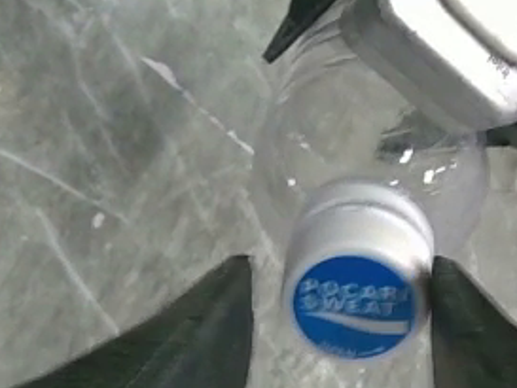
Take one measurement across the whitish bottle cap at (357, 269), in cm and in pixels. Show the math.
Real size ≈ 3.8 cm
Endpoints: (348, 359), (367, 180)
Size in pixels = √((367 − 348)² + (359 − 180)²) = 180 px
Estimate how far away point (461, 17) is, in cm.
14.9
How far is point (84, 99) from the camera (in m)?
0.384
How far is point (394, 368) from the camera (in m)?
0.555
